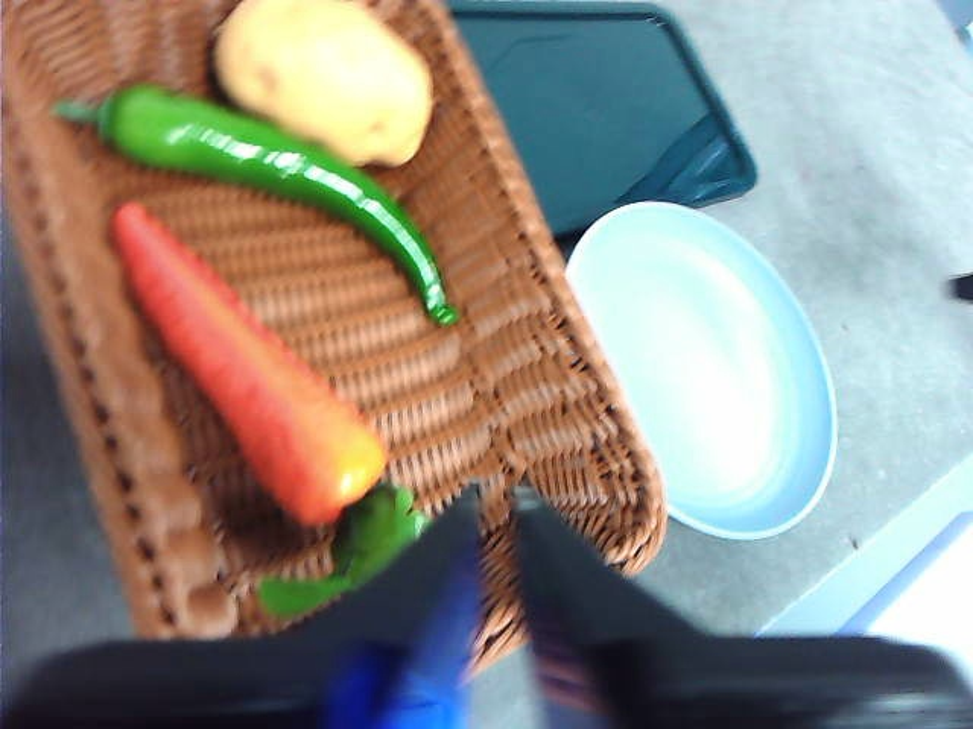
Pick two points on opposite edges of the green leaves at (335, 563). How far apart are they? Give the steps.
True size ≈ 6.0 cm
Endpoints: (272, 617), (412, 500)
Size in pixels = √((412 − 272)² + (617 − 500)²) = 182 px
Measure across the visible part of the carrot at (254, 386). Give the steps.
True size ≈ 13.5 cm
Endpoints: (113, 232), (358, 500)
Size in pixels = √((358 − 113)² + (500 − 232)²) = 363 px
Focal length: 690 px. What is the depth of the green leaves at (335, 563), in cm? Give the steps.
Distance from the camera = focal length × true size / size in pixels = 690 × 6.0 / 182 = 22.7 cm
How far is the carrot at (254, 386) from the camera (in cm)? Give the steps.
Distance from the camera = focal length × true size / size in pixels = 690 × 13.5 / 363 = 25.7 cm
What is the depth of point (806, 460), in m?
0.420
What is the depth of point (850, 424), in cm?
46.4
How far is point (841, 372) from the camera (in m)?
0.479
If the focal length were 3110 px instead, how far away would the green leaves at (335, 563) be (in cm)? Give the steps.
Distance from the camera = focal length × true size / size in pixels = 3110 × 6.0 / 182 = 102.5 cm
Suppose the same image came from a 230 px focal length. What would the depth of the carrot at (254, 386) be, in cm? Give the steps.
Distance from the camera = focal length × true size / size in pixels = 230 × 13.5 / 363 = 8.6 cm
